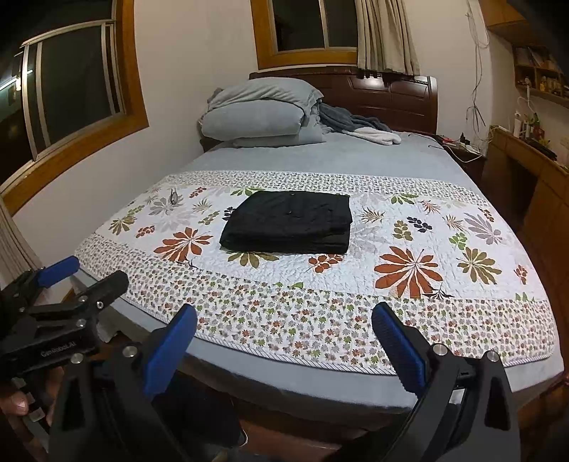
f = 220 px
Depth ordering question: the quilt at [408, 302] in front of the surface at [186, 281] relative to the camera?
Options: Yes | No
Yes

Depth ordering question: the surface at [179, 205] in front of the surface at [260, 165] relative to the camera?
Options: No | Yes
Yes

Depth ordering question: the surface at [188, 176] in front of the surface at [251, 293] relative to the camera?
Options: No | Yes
No

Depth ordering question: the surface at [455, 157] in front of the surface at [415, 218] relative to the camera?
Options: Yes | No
No

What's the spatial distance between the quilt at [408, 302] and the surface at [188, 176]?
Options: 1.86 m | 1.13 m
1.13 m

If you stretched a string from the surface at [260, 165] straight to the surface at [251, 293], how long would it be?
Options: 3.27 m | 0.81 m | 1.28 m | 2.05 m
0.81 m

